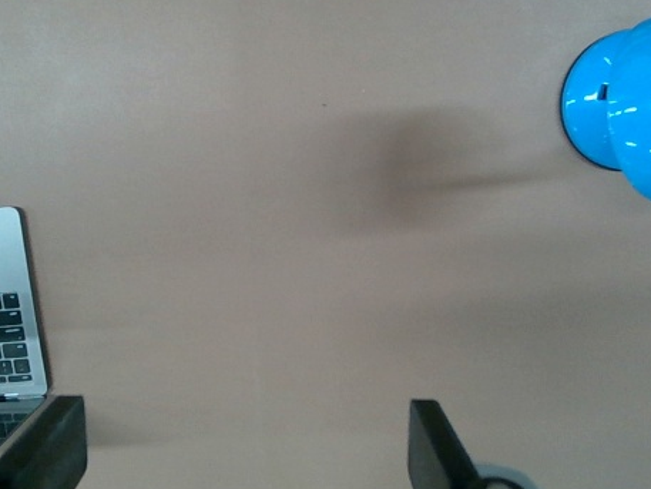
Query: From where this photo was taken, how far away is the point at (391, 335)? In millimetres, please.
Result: 609 mm
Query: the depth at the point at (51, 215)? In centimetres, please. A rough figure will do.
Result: 56 cm
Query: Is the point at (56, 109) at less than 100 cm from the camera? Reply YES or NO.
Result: YES
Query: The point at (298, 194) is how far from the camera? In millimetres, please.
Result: 571 mm
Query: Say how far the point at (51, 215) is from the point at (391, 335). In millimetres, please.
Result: 383 mm
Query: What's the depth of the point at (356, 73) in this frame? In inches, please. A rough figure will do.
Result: 22 in
